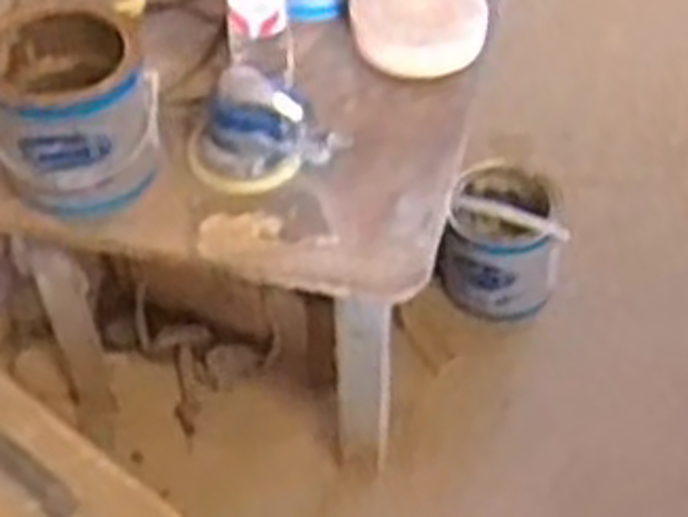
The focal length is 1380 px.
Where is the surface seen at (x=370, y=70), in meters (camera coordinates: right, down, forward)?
(0.030, -0.212, 1.566)

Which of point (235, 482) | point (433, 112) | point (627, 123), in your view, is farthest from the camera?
point (627, 123)

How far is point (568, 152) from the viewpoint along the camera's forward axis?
2079 millimetres

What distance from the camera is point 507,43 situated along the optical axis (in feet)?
7.36

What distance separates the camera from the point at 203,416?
180.5cm

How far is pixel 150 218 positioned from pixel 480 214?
21.72 inches

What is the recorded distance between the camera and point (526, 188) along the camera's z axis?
189.1 centimetres

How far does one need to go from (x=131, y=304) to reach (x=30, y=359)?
0.495 feet

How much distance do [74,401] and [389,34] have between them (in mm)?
639

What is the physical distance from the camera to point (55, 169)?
1397 mm

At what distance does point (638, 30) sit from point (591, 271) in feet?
1.80

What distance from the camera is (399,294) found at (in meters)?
1.41

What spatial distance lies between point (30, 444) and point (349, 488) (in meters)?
0.46

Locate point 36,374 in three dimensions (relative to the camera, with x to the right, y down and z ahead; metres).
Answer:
(-0.392, 0.149, 1.822)

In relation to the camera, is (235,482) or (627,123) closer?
(235,482)

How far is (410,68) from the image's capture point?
153.4 centimetres

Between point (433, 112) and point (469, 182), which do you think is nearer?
point (433, 112)

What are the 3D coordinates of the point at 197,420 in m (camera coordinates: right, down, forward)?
(-0.187, 0.209, 1.802)

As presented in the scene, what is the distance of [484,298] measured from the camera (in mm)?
1853

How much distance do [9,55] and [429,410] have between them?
697mm

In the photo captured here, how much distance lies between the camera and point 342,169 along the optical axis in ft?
4.90

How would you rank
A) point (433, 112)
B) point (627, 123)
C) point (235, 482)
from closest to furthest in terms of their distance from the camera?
point (433, 112) → point (235, 482) → point (627, 123)
